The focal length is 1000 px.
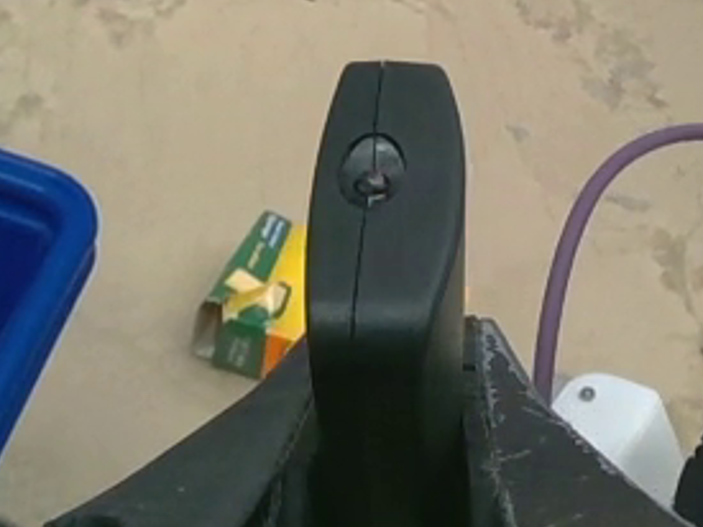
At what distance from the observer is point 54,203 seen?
29.0cm

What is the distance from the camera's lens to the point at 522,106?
0.732 metres

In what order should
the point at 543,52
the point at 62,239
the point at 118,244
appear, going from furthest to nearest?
the point at 543,52 → the point at 118,244 → the point at 62,239

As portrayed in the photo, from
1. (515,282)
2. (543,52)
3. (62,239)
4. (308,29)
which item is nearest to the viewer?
(62,239)

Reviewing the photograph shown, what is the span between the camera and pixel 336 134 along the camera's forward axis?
9.2 cm

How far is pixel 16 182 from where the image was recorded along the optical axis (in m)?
0.291

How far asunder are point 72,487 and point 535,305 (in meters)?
0.282

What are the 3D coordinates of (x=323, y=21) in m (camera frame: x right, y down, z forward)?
(-0.020, -0.179, 0.731)

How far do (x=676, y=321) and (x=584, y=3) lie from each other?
35.3 cm

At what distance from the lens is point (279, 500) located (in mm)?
84

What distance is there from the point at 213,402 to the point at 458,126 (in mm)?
427

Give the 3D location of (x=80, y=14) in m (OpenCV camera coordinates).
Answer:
(-0.177, -0.164, 0.663)

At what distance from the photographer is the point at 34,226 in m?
0.293

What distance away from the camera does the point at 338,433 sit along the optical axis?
9.1 cm

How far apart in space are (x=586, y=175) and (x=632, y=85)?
5.56 inches

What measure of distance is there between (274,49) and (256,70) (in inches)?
1.15

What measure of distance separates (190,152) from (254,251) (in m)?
0.127

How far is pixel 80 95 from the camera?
0.616 m

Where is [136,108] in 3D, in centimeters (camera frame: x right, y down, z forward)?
(-13.0, -9.5, 62.0)

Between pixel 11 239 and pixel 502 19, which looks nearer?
pixel 11 239

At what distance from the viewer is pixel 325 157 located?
9.1cm

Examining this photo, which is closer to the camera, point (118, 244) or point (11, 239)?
point (11, 239)

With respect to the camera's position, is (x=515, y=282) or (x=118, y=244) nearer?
(x=118, y=244)
